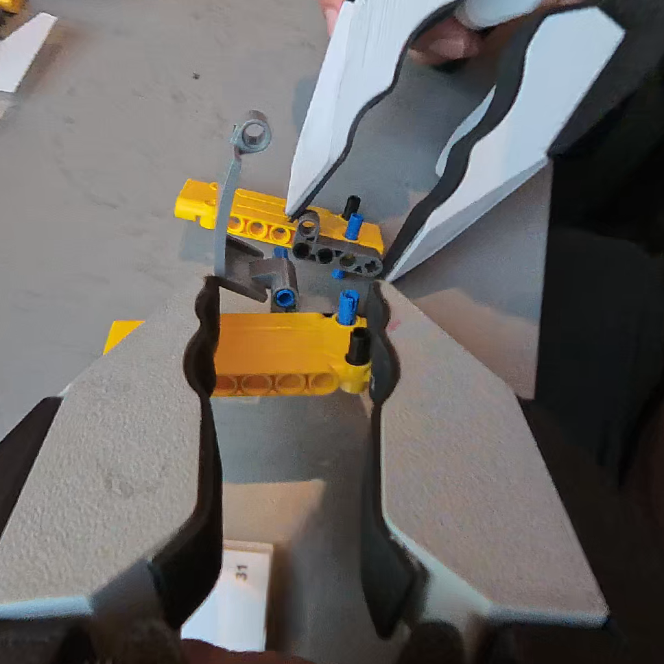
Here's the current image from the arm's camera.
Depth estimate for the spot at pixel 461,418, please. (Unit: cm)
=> 9.1 centimetres
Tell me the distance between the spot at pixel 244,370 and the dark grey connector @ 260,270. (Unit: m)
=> 0.043 metres
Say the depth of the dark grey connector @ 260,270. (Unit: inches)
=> 6.4 inches
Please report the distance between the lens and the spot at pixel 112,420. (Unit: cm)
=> 8.6 centimetres
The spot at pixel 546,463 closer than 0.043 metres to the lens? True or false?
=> false
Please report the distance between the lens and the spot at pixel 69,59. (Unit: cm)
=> 24.0 centimetres
